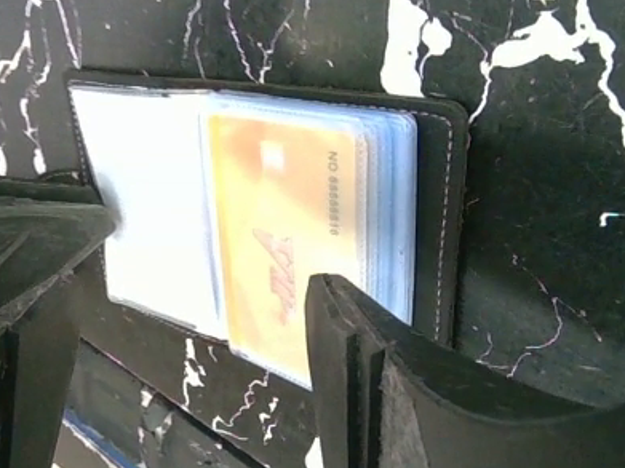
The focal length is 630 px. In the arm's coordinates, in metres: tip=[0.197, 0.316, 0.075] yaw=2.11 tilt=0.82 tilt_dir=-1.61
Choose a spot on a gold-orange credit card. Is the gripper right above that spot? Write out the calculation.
Gold-orange credit card: at (286, 182)
Spot straight below the gripper: (309, 213)
Gap right in the picture ≈ -0.008 m
Gap up in the picture ≈ 0.007 m
Picture right, in the arm's axes = (cos(yaw), sin(yaw)) = (cos(2.11), sin(2.11)) = (-0.513, 0.858)
Picture up, in the arm's axes = (-sin(yaw), cos(yaw)) = (-0.858, -0.513)
Move = gap right * picture right + gap up * picture up = -0.008 * (-0.513, 0.858) + 0.007 * (-0.858, -0.513) = (-0.002, -0.010) m
Goal = tip + move = (0.197, 0.316) + (-0.002, -0.010) = (0.195, 0.306) m
Length of the move = sqrt((-0.002)^2 + (-0.010)^2) = 0.010 m
Lined up (within 0.02 m)? 0.010 < 0.02, so yes
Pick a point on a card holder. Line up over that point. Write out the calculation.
Card holder: at (440, 118)
Spot straight below the gripper: (309, 213)
Gap right in the picture ≈ 0.030 m
Gap up in the picture ≈ 0.033 m
Picture right, in the arm's axes = (cos(yaw), sin(yaw)) = (cos(2.11), sin(2.11)) = (-0.513, 0.858)
Picture up, in the arm's axes = (-sin(yaw), cos(yaw)) = (-0.858, -0.513)
Move = gap right * picture right + gap up * picture up = 0.030 * (-0.513, 0.858) + 0.033 * (-0.858, -0.513) = (-0.044, 0.009) m
Goal = tip + move = (0.197, 0.316) + (-0.044, 0.009) = (0.153, 0.325) m
Length of the move = sqrt((-0.044)^2 + 0.009^2) = 0.045 m
Lined up before moving (within 0.02 m)? 0.045 >= 0.02, so no
